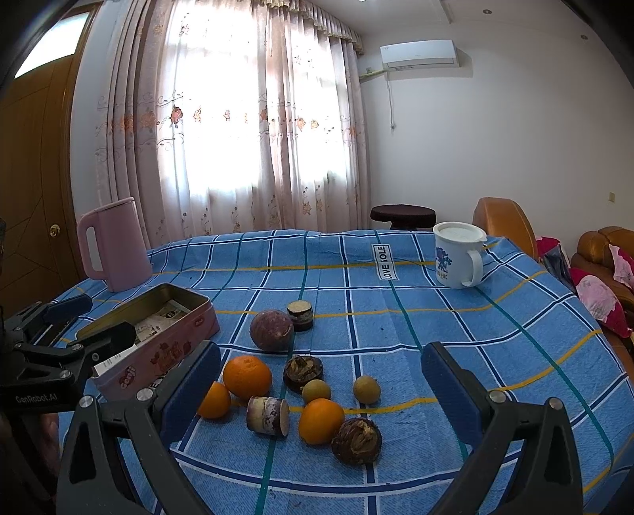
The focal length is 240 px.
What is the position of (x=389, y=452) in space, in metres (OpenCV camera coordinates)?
(0.054, 0.140, 0.146)

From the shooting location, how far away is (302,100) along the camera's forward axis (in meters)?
1.55

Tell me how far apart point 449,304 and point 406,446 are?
0.813ft

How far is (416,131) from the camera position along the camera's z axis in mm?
2044

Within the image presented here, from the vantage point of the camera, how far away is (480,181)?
72.91 inches

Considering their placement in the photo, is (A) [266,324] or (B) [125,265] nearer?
(A) [266,324]

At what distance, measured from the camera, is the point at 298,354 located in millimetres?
269

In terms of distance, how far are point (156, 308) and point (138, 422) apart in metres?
0.39

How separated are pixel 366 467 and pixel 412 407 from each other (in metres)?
0.07

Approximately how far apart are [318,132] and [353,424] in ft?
6.90

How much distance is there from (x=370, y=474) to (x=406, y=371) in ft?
0.37

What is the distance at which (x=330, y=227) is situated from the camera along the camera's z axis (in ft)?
7.27

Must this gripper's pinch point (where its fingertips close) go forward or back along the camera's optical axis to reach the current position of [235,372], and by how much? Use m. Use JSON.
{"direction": "forward", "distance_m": 0.069}

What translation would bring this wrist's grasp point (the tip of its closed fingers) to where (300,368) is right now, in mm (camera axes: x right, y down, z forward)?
(-19, 55, 91)

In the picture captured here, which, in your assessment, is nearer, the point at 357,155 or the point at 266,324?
the point at 266,324

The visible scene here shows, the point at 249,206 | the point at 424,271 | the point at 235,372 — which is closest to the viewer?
the point at 235,372

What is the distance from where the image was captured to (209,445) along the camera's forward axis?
0.15 m

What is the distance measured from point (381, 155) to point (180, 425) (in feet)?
8.98

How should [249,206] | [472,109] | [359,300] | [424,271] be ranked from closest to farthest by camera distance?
1. [359,300]
2. [424,271]
3. [249,206]
4. [472,109]

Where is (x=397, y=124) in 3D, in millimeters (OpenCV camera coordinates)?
(813, -1559, 2115)

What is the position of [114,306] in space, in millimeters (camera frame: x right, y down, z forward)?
(-428, 69, 371)

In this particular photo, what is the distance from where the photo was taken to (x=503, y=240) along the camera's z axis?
40.1 centimetres

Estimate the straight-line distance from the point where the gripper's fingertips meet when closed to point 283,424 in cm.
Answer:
9.5

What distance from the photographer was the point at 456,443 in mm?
137

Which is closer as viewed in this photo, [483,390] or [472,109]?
[483,390]

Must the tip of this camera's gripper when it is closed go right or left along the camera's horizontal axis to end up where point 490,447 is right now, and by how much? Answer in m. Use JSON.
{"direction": "right", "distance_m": 0.043}

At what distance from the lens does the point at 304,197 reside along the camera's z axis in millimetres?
1819
